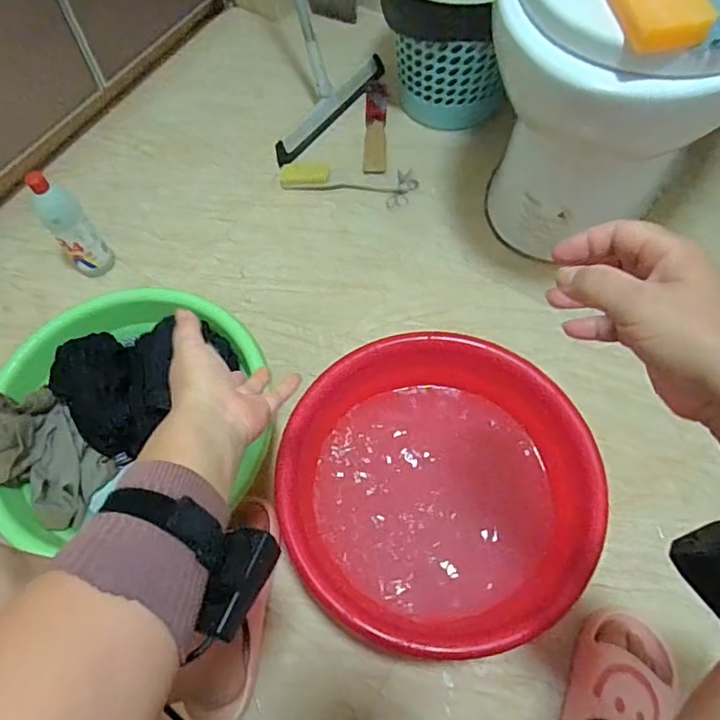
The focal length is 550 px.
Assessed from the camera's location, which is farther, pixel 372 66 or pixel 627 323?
pixel 372 66

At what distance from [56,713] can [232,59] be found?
3.905ft

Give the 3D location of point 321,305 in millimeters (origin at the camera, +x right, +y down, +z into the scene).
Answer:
(-63, -88, 896)

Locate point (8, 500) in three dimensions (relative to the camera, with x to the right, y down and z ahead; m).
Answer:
(-0.414, 0.166, 0.634)

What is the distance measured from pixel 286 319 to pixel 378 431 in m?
0.25

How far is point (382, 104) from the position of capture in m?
1.04

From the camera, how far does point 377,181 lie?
0.98 meters

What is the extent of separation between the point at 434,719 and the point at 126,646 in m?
0.52

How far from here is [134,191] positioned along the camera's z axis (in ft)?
3.25

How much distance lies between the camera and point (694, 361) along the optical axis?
28.4cm

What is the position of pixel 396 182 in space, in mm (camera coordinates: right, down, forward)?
(62, -308, 975)

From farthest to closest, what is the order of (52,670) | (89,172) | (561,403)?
1. (89,172)
2. (561,403)
3. (52,670)

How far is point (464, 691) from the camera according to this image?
2.127 feet

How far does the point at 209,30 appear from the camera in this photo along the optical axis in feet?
3.81

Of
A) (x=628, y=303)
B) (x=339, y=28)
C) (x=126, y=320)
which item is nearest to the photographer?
(x=628, y=303)

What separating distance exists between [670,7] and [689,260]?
0.32 meters

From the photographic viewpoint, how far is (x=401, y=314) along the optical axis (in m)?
0.89

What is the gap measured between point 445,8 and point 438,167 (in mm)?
231

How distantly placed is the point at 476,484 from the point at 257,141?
0.73 meters

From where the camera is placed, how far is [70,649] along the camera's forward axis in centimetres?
24.1

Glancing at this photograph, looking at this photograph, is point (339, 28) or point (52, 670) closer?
point (52, 670)

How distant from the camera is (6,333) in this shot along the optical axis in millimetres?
880

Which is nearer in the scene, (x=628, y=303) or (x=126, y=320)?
(x=628, y=303)
